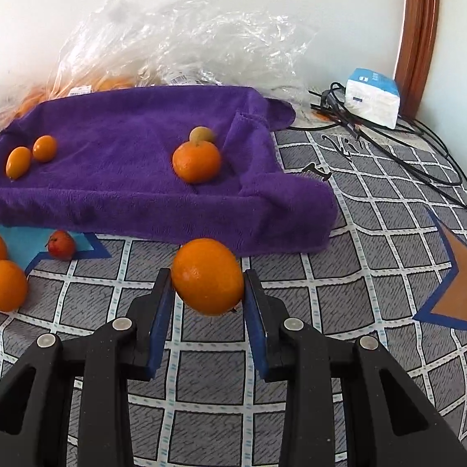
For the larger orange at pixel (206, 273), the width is 2.9 cm.
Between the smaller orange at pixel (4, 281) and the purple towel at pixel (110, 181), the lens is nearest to the smaller orange.
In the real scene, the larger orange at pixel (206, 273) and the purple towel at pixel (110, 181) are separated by 16.3 cm, point to point.
